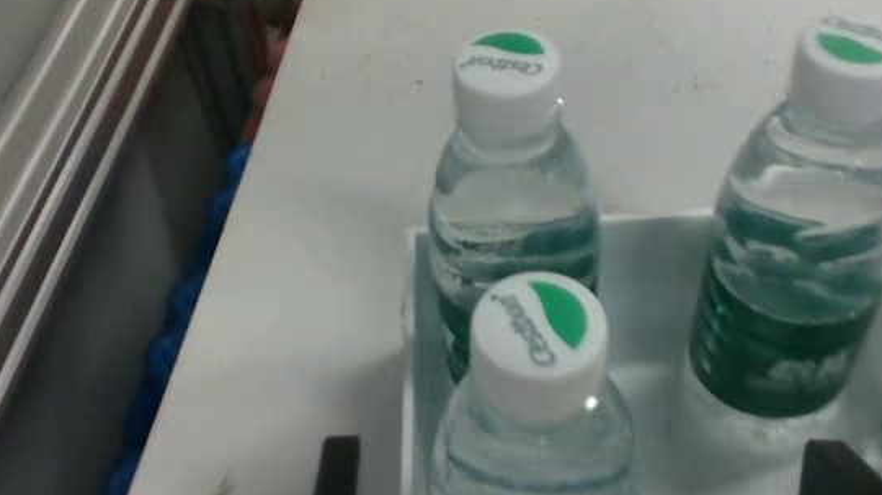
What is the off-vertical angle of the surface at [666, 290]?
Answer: ~6 deg.
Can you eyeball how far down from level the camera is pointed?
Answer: ~48 deg.
